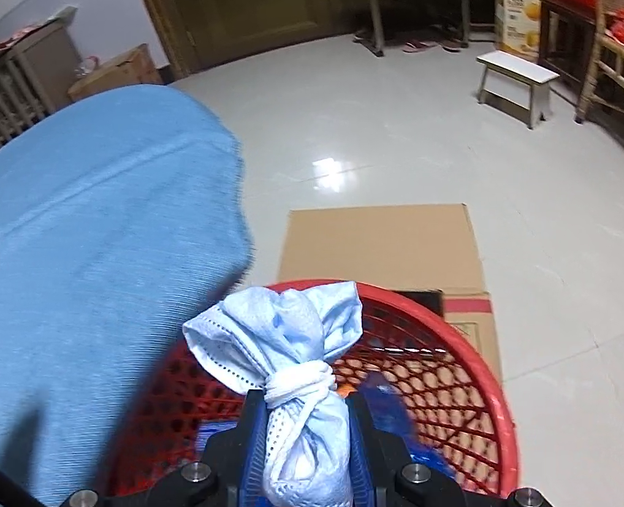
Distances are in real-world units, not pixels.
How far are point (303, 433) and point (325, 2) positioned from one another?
271.0cm

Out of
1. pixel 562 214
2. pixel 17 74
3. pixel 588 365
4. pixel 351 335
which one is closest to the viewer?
pixel 351 335

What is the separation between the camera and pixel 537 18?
1.465 meters

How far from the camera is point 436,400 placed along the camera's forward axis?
0.778 feet

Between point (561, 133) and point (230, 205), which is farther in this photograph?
point (561, 133)

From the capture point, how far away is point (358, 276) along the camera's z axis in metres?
0.402

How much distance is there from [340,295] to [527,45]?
7.402ft

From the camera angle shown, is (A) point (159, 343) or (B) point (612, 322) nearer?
(A) point (159, 343)

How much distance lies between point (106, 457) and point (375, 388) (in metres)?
0.164

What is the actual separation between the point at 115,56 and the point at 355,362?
2640 millimetres

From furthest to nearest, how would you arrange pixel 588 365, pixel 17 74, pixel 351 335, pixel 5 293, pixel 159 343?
pixel 17 74
pixel 588 365
pixel 5 293
pixel 159 343
pixel 351 335

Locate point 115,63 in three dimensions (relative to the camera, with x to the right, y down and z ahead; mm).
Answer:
(-1158, -1192, 1852)

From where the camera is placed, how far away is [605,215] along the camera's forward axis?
3.069 feet

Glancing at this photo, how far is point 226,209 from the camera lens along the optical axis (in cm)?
27.3

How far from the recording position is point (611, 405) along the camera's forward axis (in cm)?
59.7

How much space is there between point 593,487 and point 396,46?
2.279m

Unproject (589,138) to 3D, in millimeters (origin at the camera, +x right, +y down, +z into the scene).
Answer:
(1134, -514, 1193)

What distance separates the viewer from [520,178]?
1.100 meters

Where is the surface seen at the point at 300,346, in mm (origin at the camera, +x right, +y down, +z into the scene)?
(-4, 30, 120)

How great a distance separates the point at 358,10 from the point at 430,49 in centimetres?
68.1

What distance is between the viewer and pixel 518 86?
4.021ft

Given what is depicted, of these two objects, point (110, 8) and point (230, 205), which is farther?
point (110, 8)

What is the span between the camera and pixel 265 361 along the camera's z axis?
11.8cm
